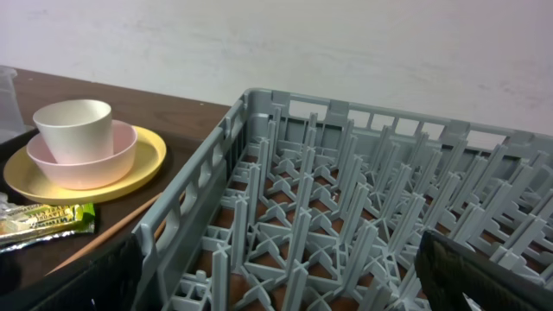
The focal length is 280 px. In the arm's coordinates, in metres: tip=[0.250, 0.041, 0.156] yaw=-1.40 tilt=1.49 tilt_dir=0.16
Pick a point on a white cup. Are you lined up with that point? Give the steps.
White cup: at (87, 134)
Going straight down, the gripper lands: below the picture
Gap right in the picture ~ -0.203 m
Gap up in the picture ~ 0.212 m
Picture right, in the arm's axes = (cos(yaw), sin(yaw)) = (cos(-1.40), sin(-1.40)) = (0.170, -0.985)
Picture up, in the arm's axes = (-sin(yaw), cos(yaw)) = (0.985, 0.170)
Move = gap right * picture right + gap up * picture up = -0.203 * (0.170, -0.985) + 0.212 * (0.985, 0.170) = (0.174, 0.236) m
New position = tip + move = (0.250, 0.041) + (0.174, 0.236) = (0.424, 0.277) m
Length of the move = sqrt(0.174**2 + 0.236**2) = 0.293 m
Lined up (within 0.02 m)? 0.293 >= 0.02, so no
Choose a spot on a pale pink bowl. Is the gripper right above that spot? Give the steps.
Pale pink bowl: at (89, 175)
Going straight down, the gripper lands: below the picture
Gap right in the picture ~ -0.206 m
Gap up in the picture ~ 0.203 m
Picture right, in the arm's axes = (cos(yaw), sin(yaw)) = (cos(-1.40), sin(-1.40)) = (0.170, -0.985)
Picture up, in the arm's axes = (-sin(yaw), cos(yaw)) = (0.985, 0.170)
Move = gap right * picture right + gap up * picture up = -0.206 * (0.170, -0.985) + 0.203 * (0.985, 0.170) = (0.165, 0.237) m
New position = tip + move = (0.250, 0.041) + (0.165, 0.237) = (0.415, 0.278) m
Length of the move = sqrt(0.165**2 + 0.237**2) = 0.289 m
Lined up (within 0.02 m)? 0.289 >= 0.02, so no
